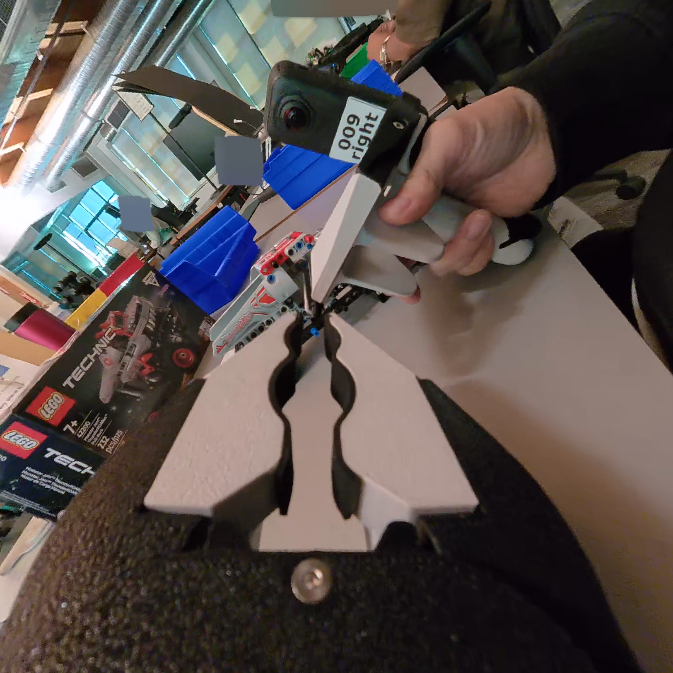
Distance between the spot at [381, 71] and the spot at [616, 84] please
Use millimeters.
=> About 482 mm.
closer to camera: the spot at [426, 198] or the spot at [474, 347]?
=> Going with the spot at [426, 198].
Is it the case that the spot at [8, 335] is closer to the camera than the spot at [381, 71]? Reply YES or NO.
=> YES
